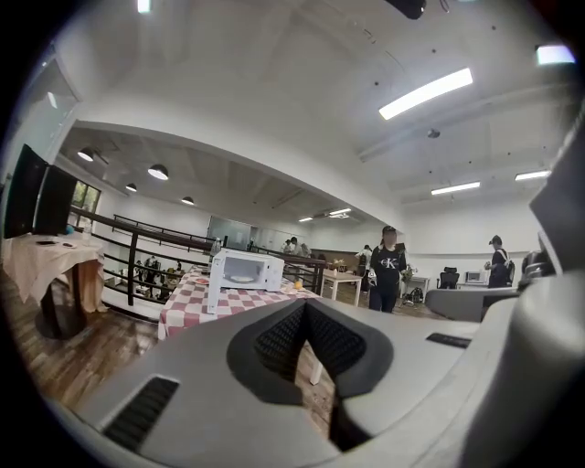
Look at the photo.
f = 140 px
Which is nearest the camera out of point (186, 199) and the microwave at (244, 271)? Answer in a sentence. Of the two, point (186, 199) and the microwave at (244, 271), the one nearest the camera is the microwave at (244, 271).
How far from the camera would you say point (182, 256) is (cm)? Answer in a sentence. The estimated depth of point (182, 256) from the camera is 410.6 centimeters.
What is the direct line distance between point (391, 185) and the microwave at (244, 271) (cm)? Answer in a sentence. The distance of point (391, 185) from the microwave at (244, 271) is about 435.5 centimeters.
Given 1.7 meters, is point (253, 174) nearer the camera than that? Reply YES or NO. NO
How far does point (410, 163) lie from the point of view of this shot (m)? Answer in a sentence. Seen from the camera, point (410, 163) lies at a depth of 2.520 meters.
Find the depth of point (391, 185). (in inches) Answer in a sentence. Point (391, 185) is at a depth of 138.5 inches.
